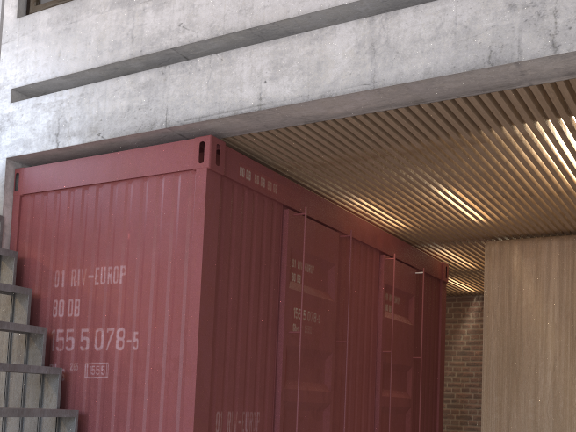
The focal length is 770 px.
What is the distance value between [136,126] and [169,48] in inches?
22.4

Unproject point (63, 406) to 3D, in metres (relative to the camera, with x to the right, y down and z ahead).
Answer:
(-1.64, 1.37, 5.46)

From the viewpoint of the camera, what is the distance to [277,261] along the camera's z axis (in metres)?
5.97

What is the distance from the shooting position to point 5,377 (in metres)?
5.64

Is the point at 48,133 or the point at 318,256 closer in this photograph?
the point at 48,133

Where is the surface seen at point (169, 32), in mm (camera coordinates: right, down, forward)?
(-809, -1239, 5532)

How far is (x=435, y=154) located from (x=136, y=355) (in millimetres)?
2593

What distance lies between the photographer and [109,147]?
19.0ft

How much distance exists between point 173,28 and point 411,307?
411cm

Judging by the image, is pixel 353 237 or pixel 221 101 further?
pixel 353 237

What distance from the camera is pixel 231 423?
206 inches

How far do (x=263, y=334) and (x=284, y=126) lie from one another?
1.53 metres

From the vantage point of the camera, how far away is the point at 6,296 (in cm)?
584

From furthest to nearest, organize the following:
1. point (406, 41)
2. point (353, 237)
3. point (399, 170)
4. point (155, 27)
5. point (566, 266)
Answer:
point (566, 266) > point (353, 237) > point (399, 170) > point (155, 27) > point (406, 41)

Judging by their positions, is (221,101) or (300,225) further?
(300,225)

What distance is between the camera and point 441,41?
4449mm

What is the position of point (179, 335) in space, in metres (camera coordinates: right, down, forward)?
(-0.72, 0.79, 5.06)

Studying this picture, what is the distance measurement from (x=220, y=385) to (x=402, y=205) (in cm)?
273

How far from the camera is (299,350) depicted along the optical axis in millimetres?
5789

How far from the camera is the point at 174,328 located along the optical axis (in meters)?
5.10

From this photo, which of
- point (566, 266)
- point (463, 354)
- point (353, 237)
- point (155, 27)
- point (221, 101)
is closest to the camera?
point (221, 101)

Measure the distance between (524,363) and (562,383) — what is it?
0.41 m

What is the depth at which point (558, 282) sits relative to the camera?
7.60 m
